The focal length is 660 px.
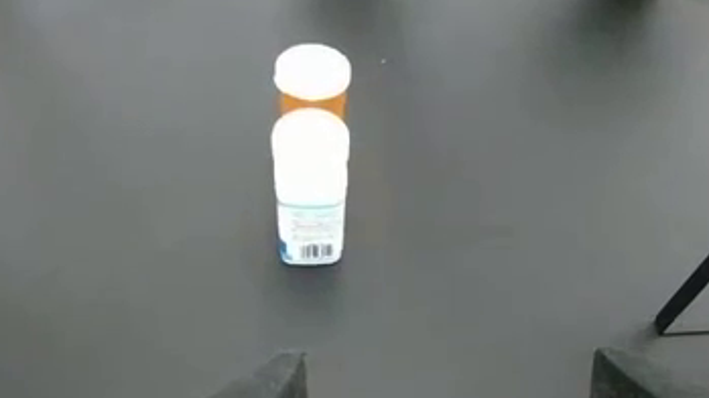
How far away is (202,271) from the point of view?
1.271ft

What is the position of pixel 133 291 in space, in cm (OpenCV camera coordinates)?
(-12.5, 5.3, 37.6)

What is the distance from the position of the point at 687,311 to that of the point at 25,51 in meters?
0.49

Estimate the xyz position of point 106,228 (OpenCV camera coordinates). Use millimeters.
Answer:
(-149, 19, 404)

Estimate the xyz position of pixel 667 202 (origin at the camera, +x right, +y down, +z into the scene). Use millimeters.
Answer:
(216, 2, 445)

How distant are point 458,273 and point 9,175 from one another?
11.39 inches

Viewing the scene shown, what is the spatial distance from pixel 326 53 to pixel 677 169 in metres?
0.26

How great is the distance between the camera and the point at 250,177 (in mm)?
438

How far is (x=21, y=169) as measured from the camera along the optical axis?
432 millimetres

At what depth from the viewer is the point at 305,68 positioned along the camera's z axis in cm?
41.1

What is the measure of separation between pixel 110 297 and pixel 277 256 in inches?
3.80

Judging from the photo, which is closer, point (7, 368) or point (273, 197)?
point (7, 368)

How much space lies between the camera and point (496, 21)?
1.870ft

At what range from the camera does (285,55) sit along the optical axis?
41.6cm

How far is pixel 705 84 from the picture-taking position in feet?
1.75

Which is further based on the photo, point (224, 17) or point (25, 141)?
point (224, 17)

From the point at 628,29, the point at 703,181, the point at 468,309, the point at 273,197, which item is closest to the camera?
the point at 468,309

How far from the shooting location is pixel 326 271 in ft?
1.29

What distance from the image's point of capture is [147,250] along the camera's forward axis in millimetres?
395

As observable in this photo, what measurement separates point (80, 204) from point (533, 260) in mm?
284

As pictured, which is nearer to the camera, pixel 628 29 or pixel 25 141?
pixel 25 141

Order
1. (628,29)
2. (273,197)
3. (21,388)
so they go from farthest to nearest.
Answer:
(628,29) > (273,197) > (21,388)

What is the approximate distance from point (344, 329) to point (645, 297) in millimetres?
187
